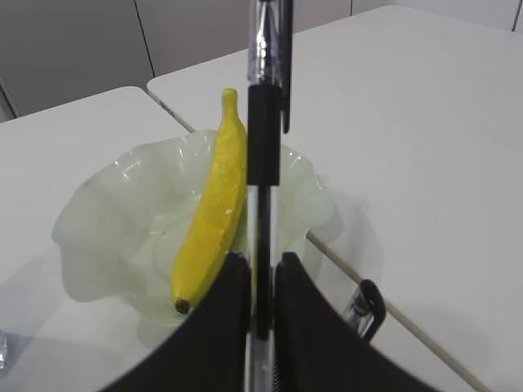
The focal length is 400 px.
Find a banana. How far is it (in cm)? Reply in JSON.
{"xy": [200, 257], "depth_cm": 30.9}
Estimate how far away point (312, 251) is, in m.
0.358
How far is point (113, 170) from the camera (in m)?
0.389
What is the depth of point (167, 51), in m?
1.336
